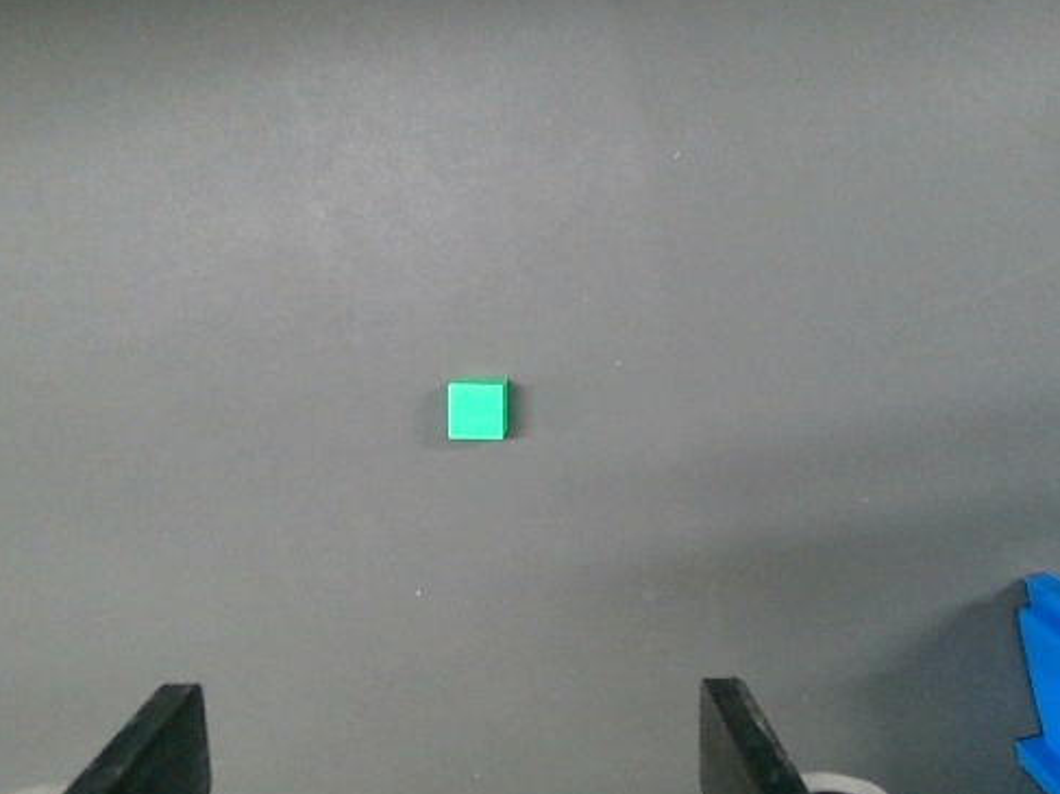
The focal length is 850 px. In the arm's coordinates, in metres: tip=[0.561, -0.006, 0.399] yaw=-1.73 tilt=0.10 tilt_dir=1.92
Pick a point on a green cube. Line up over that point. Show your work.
Green cube: pixel (475, 399)
Going straight down, the gripper lands at: (549, 426)
Gap right in the image ≈ -0.047 m
Gap up in the image ≈ 0.022 m
Image right, in the arm's axes = (cos(yaw), sin(yaw)) = (cos(-1.73), sin(-1.73)) = (-0.159, -0.987)
Image up, in the arm's axes = (-sin(yaw), cos(yaw)) = (0.987, -0.159)
Move = gap right × image right + gap up × image up = -0.047 × (-0.159, -0.987) + 0.022 × (0.987, -0.159) = (0.029, 0.043) m
New position = tip + move = (0.561, -0.006) + (0.029, 0.043) = (0.590, 0.037) m
Distance to move = √(0.029² + 0.043²) = 0.052 m
Lined up to begin with (within 0.02 m)? 0.052 ≥ 0.02, so no
